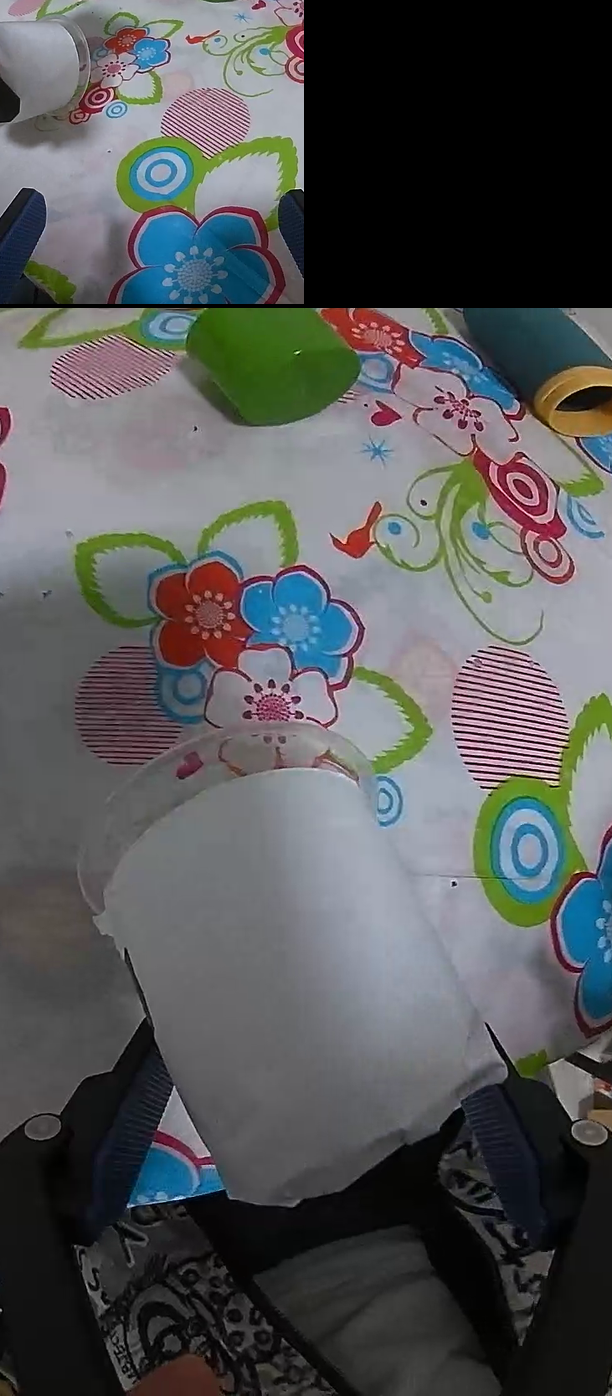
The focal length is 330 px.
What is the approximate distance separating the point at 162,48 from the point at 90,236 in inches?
6.51

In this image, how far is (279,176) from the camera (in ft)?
0.602

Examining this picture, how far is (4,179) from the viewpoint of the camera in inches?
8.36

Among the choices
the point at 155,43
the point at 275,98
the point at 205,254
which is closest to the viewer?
the point at 205,254

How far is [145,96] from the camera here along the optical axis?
0.776 feet

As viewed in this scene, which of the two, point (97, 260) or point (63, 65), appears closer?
point (97, 260)

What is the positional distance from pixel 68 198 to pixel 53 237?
0.088 ft

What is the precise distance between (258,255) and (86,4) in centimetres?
30.6

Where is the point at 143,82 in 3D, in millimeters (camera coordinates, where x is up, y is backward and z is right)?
(53, -245, -6)

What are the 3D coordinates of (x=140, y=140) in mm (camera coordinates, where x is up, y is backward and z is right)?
(8, -215, -8)

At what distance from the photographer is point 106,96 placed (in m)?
0.243

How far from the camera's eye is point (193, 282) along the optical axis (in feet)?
0.519

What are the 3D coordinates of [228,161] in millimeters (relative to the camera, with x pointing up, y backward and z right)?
(-6, -196, 46)

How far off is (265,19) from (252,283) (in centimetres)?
22.7

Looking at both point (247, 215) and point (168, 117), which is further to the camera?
point (168, 117)

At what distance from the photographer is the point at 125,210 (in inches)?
7.40

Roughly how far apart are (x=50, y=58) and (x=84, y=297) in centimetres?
14.1

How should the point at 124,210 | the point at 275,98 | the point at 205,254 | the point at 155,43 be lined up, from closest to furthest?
the point at 205,254 < the point at 124,210 < the point at 275,98 < the point at 155,43

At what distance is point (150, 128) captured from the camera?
0.219m

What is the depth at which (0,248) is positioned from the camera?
8.3 centimetres

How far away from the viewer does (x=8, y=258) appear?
0.087 m

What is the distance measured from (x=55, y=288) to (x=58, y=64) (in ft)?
0.442

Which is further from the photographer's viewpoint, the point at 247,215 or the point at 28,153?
the point at 28,153
